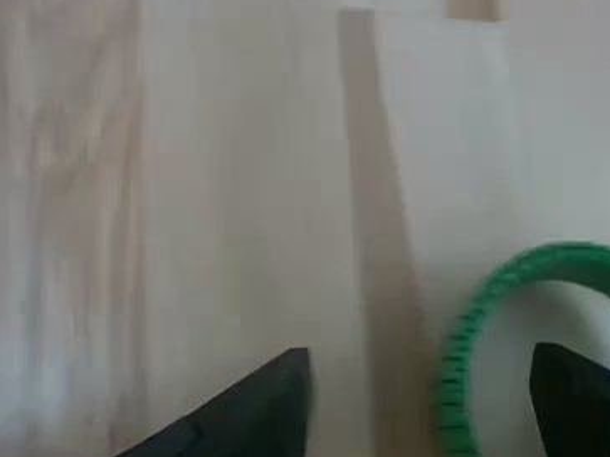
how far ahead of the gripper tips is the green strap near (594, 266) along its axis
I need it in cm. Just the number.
1.3
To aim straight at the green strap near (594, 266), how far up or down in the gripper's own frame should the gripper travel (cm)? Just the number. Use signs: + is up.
1.7
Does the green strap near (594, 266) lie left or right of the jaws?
right
